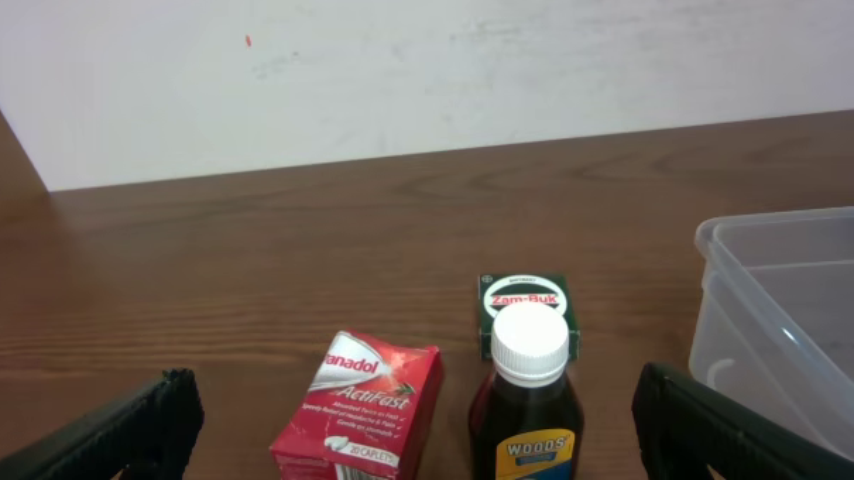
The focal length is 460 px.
1. What's the remaining forward stroke to the white cap?
a) 3.6 cm b) 6.9 cm
b
2. What's the remaining forward stroke to the green Zam-Buk box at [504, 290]?
a) 12.7 cm b) 7.9 cm c) 20.4 cm
c
3. Left of the end effector or right of it, where's the green Zam-Buk box?
a) right b) left
a
